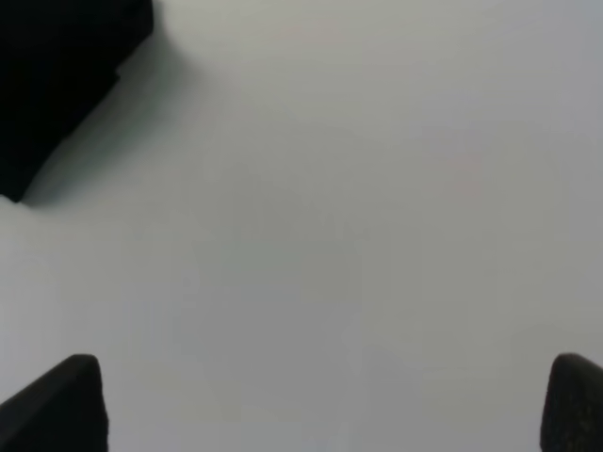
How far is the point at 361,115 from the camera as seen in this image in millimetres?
407

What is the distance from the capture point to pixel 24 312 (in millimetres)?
360

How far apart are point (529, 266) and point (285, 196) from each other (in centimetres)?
17.8

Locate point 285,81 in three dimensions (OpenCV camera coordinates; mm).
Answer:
(-12, -103, 406)

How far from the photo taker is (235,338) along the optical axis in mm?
372

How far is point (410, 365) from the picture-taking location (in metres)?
0.382

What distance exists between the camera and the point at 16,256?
365mm

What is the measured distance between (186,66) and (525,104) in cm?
24.5

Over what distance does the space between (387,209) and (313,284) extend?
7.4 centimetres

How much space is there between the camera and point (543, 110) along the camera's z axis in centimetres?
42.4

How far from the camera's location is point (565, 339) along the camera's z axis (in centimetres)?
39.8

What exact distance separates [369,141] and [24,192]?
231mm

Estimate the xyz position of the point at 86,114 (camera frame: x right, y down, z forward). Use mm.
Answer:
(-144, -75, 383)

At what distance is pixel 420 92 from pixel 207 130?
0.154 metres

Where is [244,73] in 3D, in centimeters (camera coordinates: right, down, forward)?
(-4.1, -10.8, 40.3)

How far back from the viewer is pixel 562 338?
0.398 meters

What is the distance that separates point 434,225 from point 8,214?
280mm

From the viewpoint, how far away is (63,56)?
354mm
